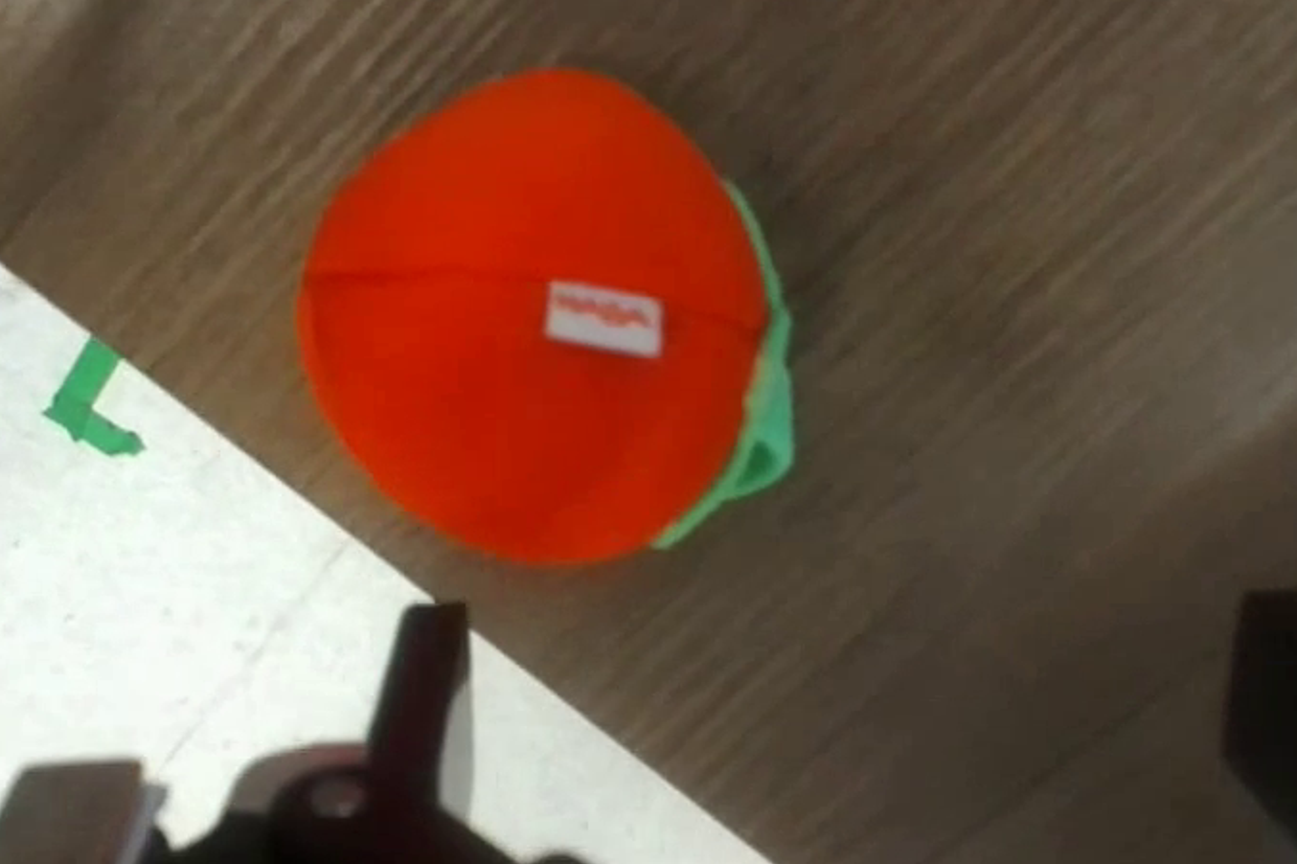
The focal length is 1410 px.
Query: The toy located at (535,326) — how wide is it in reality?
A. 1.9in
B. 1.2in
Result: A. 1.9in
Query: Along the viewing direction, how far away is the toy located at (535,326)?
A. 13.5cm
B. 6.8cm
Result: A. 13.5cm
